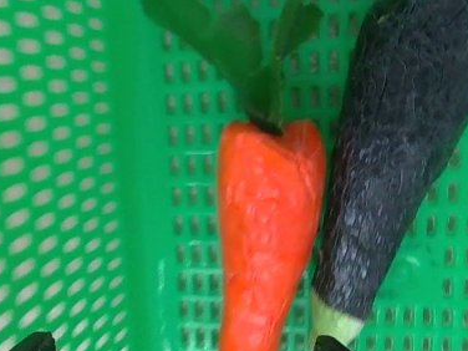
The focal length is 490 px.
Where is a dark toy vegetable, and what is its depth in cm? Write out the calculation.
Location: (432, 41)
Opposite edges: (346, 87), (461, 134)
Apparent size = √((461 - 346)² + (134 - 87)²) = 124 px
True size ≈ 3.5 cm
Distance from the camera = focal length · true size / apparent size = 490 · 3.5 / 124 = 13.8 cm
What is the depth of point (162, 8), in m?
0.177
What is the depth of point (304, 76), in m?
0.172
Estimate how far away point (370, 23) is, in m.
0.142
